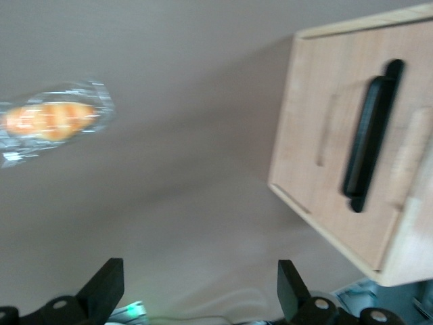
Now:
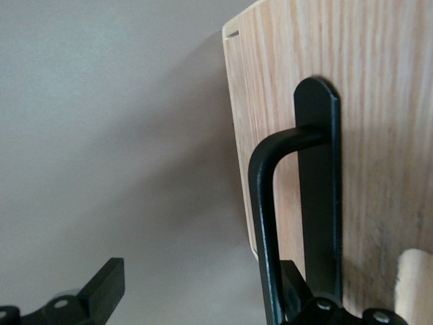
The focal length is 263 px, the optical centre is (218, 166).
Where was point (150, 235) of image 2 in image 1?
[218, 145]
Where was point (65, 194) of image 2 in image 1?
[182, 98]
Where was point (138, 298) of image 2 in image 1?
[194, 190]
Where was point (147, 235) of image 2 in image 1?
[216, 144]
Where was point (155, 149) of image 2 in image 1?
[242, 87]
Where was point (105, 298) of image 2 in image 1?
on the gripper
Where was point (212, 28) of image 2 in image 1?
[296, 24]
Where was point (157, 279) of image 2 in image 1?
[210, 180]
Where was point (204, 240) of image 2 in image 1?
[248, 161]
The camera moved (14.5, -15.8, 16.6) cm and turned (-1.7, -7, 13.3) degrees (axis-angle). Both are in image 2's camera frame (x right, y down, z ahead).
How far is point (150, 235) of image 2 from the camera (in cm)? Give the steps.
In image 1: (218, 145)
Lens distortion: small
Without the rotation = (218, 145) rotated by (1.7, 7, -13.3) degrees = (244, 134)
Parallax in y = 134 − 235 = -101 px
Pixels from centre = 134 − 166 = -32 px
Depth = (focal length × move down − pixels from centre × move ahead) / parallax = (263 × (-15.8) − (-32) × 16.6) / (-101) = (-4155.4 − (-531.2)) / (-101) = -3624.2 / (-101) = 35.9 cm
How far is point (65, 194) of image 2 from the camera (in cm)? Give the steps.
In image 1: (182, 98)
Lens distortion: small
Without the rotation = (182, 98) rotated by (1.7, 7, -13.3) degrees = (198, 97)
Parallax in x = 198 − 65 = 133 px
Pixels from centre = 198 − 218 = -20 px
Depth = (focal length × move right − pixels from centre × move ahead) / parallax = (263 × 14.5 − (-20) × 16.6) / 133 = (3813.5 − (-332)) / 133 = 4145.5 / 133 = 31.2 cm
